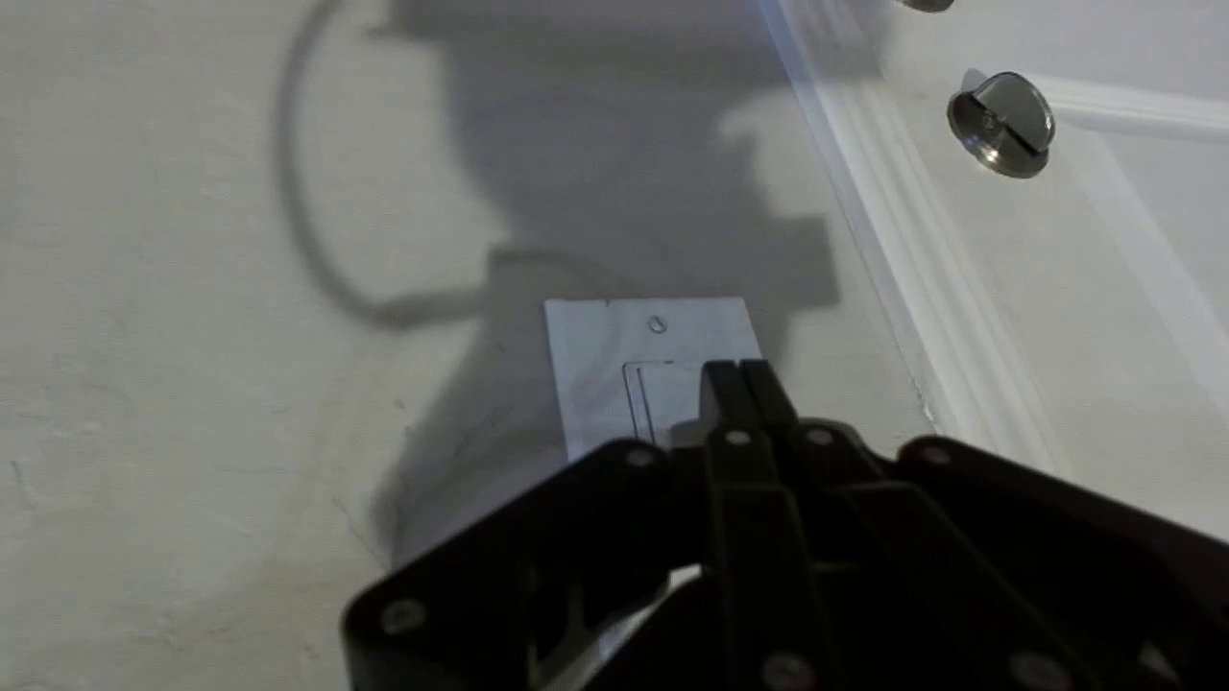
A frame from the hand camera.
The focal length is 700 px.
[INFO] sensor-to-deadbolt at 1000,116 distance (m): 0.39
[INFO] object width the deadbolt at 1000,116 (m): 0.05
